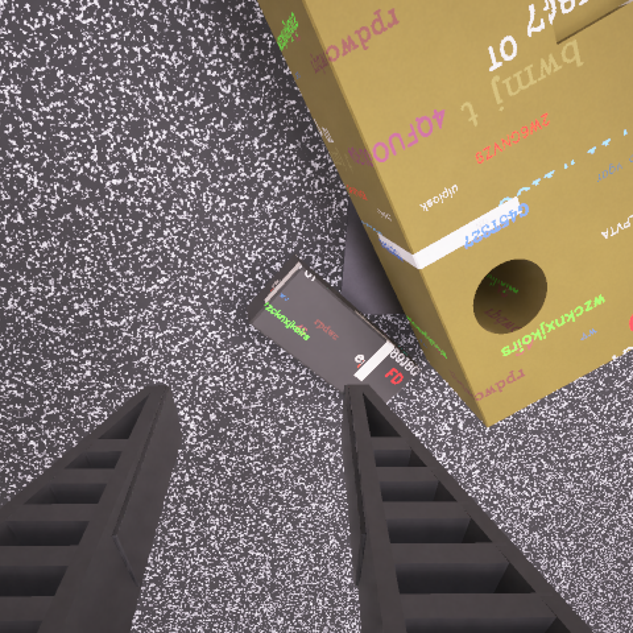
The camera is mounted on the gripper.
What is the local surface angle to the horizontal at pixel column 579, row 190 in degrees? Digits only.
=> 0
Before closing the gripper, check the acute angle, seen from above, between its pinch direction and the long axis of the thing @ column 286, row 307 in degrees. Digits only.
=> 43
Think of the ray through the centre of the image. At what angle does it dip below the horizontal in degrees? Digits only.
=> 65
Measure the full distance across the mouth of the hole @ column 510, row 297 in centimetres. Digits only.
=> 2.3
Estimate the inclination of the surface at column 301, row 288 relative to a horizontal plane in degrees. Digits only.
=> 0
